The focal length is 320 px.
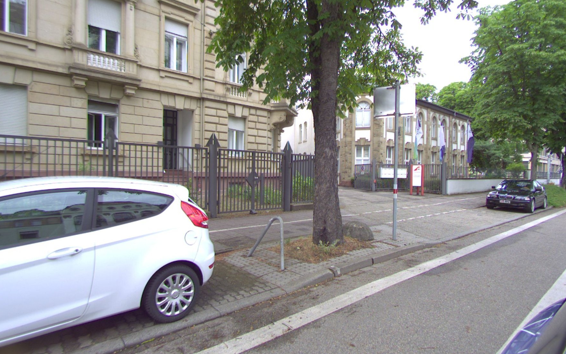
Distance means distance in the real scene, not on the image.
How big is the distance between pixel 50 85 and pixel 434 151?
108ft

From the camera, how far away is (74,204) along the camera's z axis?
9.88 feet

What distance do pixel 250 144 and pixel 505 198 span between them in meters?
12.0

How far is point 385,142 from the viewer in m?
26.3

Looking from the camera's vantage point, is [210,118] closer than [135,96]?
No

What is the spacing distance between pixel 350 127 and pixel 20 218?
2467 cm

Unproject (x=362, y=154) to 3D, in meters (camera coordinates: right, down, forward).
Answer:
(6.57, -1.79, 26.62)

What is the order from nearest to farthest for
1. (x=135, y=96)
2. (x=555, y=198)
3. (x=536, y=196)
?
(x=135, y=96), (x=536, y=196), (x=555, y=198)

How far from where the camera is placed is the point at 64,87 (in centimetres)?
1150

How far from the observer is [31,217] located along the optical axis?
3.61 m

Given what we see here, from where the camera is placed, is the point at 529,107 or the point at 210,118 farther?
the point at 529,107

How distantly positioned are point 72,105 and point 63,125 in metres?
0.79

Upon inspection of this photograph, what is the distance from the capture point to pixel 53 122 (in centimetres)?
1127

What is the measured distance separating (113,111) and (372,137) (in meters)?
19.3

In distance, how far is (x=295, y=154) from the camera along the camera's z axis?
1132 cm

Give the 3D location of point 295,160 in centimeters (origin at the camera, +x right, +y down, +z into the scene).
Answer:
(46, -56, 1134)

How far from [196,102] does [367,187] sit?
13301 millimetres

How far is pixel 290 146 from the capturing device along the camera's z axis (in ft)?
36.6

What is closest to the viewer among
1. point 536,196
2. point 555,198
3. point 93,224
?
point 93,224

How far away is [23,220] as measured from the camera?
361 centimetres

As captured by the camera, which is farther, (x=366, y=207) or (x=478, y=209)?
(x=478, y=209)

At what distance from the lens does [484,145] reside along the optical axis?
42.9m

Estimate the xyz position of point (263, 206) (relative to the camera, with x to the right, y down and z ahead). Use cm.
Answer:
(-71, 104, 1141)
